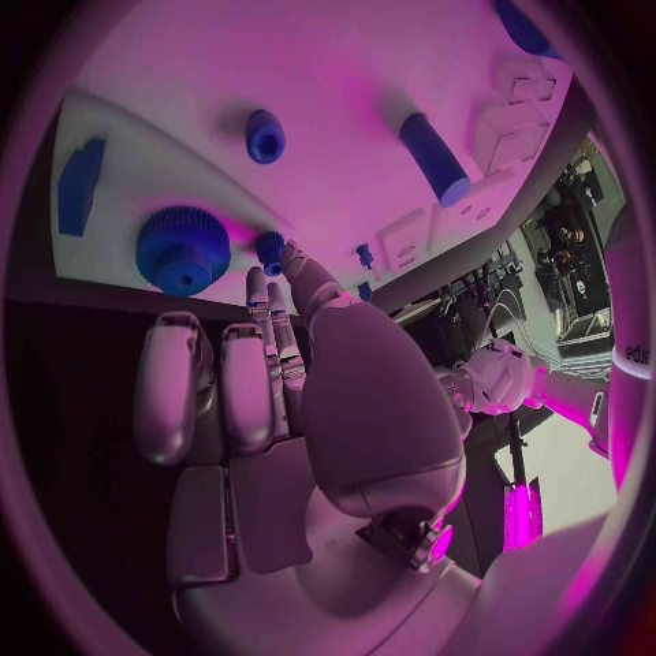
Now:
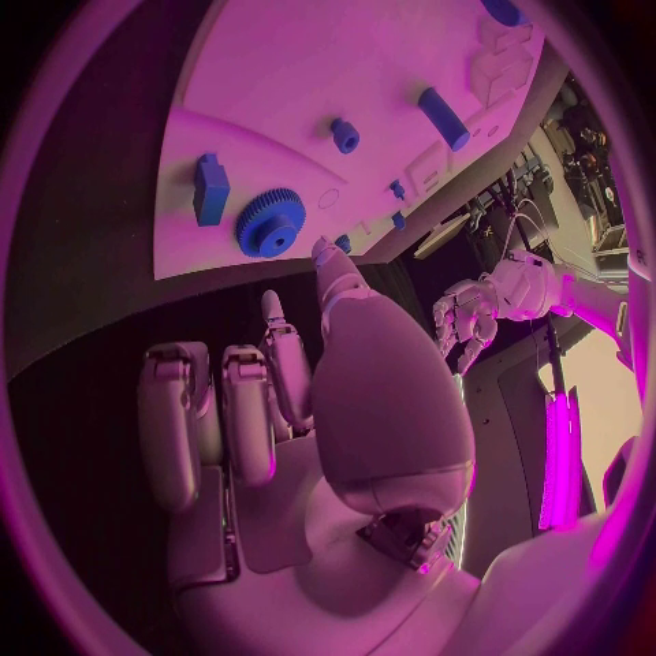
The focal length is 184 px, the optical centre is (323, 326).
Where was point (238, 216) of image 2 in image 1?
[139, 230]
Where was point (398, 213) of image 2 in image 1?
[365, 284]
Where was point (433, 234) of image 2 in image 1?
[402, 312]
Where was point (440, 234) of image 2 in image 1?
[409, 314]
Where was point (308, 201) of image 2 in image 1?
[233, 238]
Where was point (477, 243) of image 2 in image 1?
[444, 328]
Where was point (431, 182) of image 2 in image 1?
[406, 257]
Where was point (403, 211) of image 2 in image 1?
[371, 283]
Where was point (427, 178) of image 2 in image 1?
[401, 251]
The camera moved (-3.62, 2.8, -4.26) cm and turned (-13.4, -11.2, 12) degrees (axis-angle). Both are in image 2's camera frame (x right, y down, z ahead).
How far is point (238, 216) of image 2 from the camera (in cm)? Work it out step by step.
In image 1: (139, 230)
Lens distortion: too large to triangulate
Estimated depth ≈ 12.4 cm
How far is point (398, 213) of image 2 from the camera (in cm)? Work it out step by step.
In image 1: (365, 284)
Lens distortion: too large to triangulate
Estimated depth ≈ 29.3 cm
